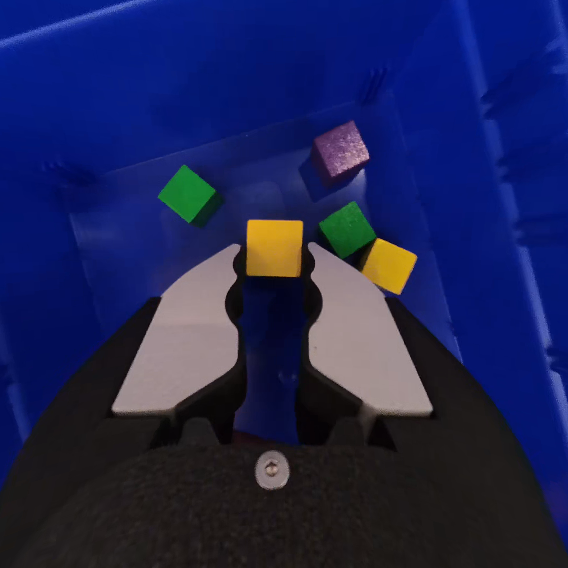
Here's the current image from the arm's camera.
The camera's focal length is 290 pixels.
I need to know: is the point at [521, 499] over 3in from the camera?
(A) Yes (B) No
(B)
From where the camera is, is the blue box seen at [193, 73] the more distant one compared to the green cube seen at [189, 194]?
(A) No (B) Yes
(A)
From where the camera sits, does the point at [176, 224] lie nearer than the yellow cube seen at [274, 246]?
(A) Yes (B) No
(B)
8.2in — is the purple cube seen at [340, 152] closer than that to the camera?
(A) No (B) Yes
(B)
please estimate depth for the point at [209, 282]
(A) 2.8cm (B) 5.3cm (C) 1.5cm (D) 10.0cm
(D)
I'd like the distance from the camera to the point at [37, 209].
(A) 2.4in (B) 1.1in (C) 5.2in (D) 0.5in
(C)
